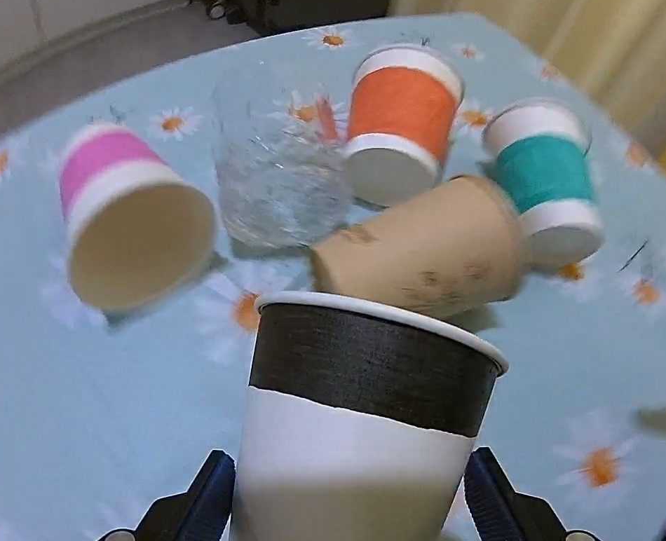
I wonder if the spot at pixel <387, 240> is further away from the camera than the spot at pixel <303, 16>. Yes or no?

No.

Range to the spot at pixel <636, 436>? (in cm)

About 20.7 centimeters.

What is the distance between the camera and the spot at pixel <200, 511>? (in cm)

About 8.4 centimeters.

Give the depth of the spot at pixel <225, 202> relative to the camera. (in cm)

About 20.4 centimeters.

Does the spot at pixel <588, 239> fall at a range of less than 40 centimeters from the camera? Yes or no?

Yes.

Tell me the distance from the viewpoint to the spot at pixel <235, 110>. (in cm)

About 21.4 centimeters.

